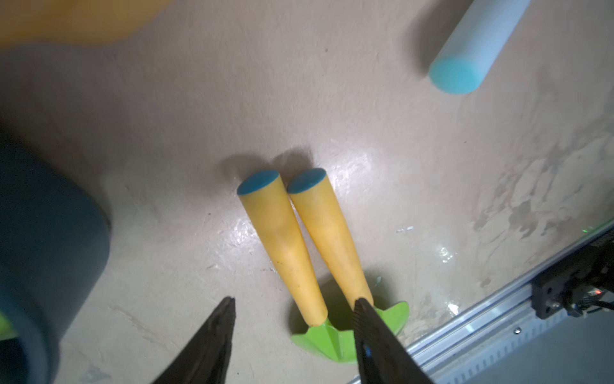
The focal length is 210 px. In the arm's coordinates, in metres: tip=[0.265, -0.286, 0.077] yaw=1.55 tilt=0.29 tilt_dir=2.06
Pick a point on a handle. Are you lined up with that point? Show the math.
Handle: at (261, 192)
Going straight down, the gripper lands at: (284, 260)
Gap right in the image: about -0.010 m
Gap up in the image: about 0.040 m
Image right, in the arm's axes = (cos(yaw), sin(yaw)) = (cos(1.55), sin(1.55)) = (0.021, 1.000)
Image up, in the arm's axes = (-sin(yaw), cos(yaw)) = (-1.000, 0.021)
Move = gap right * image right + gap up * image up = -0.010 * (0.021, 1.000) + 0.040 * (-1.000, 0.021) = (-0.040, -0.009) m
Target = tip + move = (0.265, -0.286) + (-0.040, -0.009) = (0.225, -0.295) m
Length of the move = sqrt((-0.040)^2 + (-0.009)^2) = 0.041 m
Lined up (within 0.02 m)? 0.041 >= 0.02, so no
